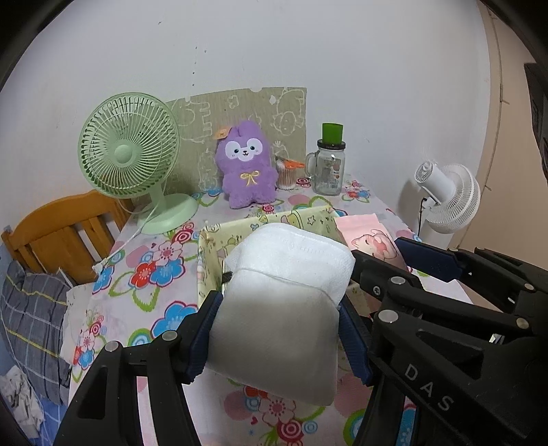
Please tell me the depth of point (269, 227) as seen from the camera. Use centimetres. 11.7 centimetres
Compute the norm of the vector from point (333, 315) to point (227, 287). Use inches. 2.1 inches
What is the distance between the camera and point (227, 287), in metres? 0.100 metres
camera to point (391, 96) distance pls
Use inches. 20.0 inches
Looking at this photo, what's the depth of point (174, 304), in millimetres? 294 millimetres
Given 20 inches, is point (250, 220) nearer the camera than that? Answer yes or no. yes
